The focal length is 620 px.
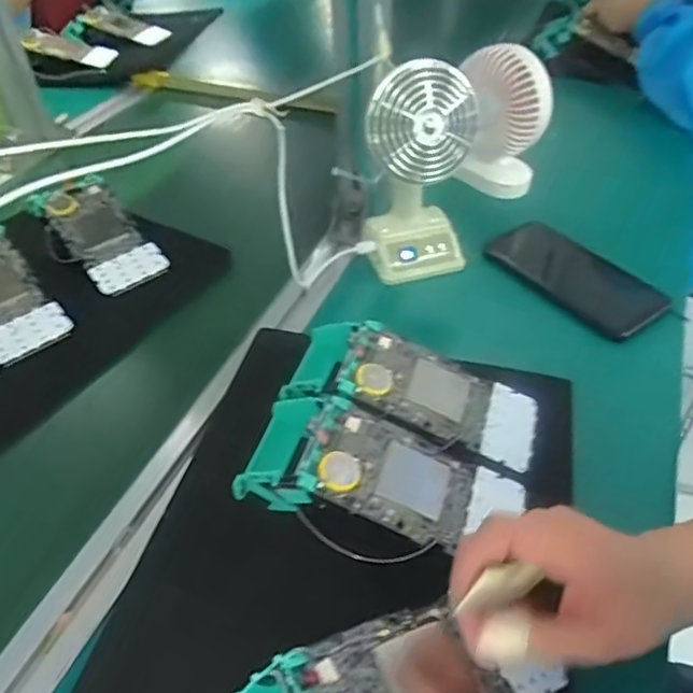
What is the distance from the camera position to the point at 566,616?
10.60 inches

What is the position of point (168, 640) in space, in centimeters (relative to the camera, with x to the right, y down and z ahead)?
(-10.6, 17.5, 36.7)

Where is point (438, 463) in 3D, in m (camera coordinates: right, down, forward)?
(0.058, 0.073, 0.386)

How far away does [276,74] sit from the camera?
2.193m

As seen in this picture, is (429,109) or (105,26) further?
(105,26)

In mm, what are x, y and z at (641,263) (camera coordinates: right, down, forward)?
(467, -132, 975)

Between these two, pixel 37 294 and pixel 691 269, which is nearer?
pixel 37 294

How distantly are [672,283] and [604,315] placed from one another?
180mm

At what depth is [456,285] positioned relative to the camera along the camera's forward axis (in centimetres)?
56.8

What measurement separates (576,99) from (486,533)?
2.702 feet

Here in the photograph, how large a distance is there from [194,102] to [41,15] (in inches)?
21.71

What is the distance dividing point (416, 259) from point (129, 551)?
1.149 ft

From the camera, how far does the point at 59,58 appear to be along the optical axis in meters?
0.974

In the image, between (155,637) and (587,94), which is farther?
(587,94)

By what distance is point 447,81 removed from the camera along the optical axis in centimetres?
48.1

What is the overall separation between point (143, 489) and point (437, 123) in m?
0.354

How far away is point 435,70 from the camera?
0.475 metres

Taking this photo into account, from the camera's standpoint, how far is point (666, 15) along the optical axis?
0.893 meters

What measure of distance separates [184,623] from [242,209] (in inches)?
29.05

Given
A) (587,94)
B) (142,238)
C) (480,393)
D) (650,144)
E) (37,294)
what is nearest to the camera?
(480,393)

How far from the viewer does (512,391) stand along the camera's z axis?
0.447 metres

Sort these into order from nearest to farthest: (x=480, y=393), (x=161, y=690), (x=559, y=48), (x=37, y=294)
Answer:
(x=161, y=690) < (x=480, y=393) < (x=37, y=294) < (x=559, y=48)

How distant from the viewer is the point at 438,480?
378mm
